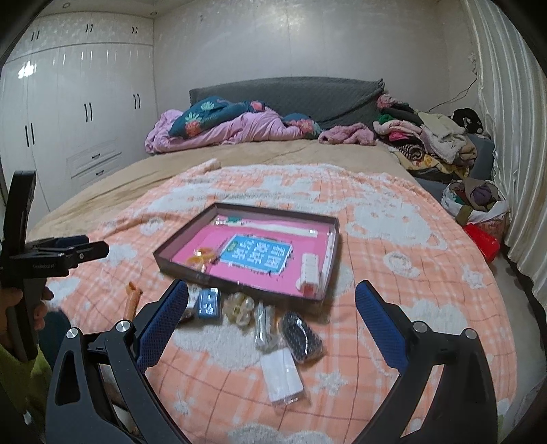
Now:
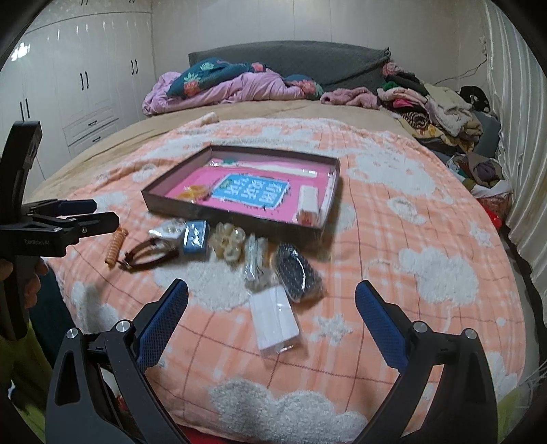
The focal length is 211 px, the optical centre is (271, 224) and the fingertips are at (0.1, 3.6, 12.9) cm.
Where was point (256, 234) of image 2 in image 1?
[264, 302]
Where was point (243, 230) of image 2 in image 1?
[252, 298]
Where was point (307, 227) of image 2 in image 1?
[309, 298]
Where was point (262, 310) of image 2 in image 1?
[271, 369]
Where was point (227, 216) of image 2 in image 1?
[237, 285]
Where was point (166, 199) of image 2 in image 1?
[178, 265]
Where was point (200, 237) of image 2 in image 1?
[213, 305]
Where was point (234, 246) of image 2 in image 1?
[245, 313]
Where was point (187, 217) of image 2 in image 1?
[199, 282]
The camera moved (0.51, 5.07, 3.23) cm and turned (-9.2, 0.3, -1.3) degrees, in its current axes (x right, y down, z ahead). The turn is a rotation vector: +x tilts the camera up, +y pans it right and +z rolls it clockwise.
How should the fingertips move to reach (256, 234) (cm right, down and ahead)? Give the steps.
Match in image 1: (264, 302)
Lens distortion: too large to triangulate
Depth by eye ≈ 26.7 cm
Right of the camera = (x - centre x) × depth / focal length = (256 - 271) × 26.7 / 211 = -1.9 cm
Down from the camera = (y - centre y) × depth / focal length = (234 - 224) × 26.7 / 211 = 1.3 cm
From the fingertips = (right, down, depth) - fingertips = (-1.9, 1.3, 26.7) - (0.1, 3.6, 12.9) = (-2.0, -2.3, 13.8) cm
Between the fingers? no
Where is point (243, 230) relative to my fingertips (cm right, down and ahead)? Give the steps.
Match in image 1: (252, 298)
Lens distortion: too large to triangulate
Depth by eye ≈ 26.9 cm
Right of the camera = (x - centre x) × depth / focal length = (243 - 271) × 26.9 / 211 = -3.6 cm
Down from the camera = (y - centre y) × depth / focal length = (230 - 224) × 26.9 / 211 = 0.8 cm
From the fingertips = (right, down, depth) - fingertips = (-3.6, 0.8, 26.9) - (0.1, 3.6, 12.9) = (-3.7, -2.8, 14.0) cm
Between the fingers? no
